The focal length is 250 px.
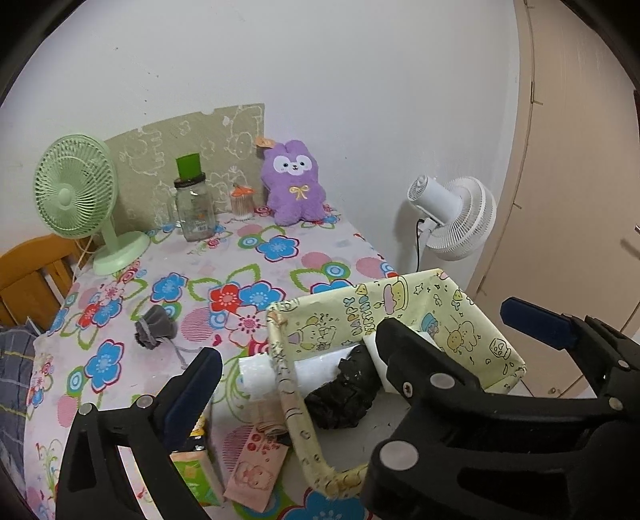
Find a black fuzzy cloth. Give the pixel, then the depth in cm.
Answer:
[344, 396], 20.3 cm

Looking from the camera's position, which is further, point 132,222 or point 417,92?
point 417,92

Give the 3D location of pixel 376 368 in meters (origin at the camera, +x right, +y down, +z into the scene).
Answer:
(0.053, 0.088, 0.229)

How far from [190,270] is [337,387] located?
34.3 centimetres

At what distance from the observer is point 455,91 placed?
0.575 metres

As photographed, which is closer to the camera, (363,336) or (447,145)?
(363,336)

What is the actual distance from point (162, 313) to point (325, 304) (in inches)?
8.85

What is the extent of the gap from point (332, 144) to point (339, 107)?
11.0 cm

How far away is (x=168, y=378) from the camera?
0.788ft

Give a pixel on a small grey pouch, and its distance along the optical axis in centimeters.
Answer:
(154, 328), 26.0 centimeters

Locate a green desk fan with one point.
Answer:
(80, 196)

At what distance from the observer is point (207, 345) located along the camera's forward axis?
0.935ft

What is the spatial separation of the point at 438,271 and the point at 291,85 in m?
0.557

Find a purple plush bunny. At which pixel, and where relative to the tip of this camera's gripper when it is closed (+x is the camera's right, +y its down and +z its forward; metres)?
[294,184], offset (-0.062, -0.244, 0.383)

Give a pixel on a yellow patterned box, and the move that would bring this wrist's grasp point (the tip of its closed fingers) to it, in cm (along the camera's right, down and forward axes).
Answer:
[460,316], offset (14.3, 0.4, 9.4)

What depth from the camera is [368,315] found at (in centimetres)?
24.9

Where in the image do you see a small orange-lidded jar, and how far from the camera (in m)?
(242, 200), 0.534 m

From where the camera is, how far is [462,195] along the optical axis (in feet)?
2.091

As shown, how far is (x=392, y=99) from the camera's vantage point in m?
0.561

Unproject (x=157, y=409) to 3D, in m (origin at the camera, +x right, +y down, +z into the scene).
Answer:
(-0.057, 0.044, 0.062)

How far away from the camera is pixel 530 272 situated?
2.646 ft

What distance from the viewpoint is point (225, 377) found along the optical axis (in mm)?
252

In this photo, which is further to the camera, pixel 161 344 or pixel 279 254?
pixel 279 254
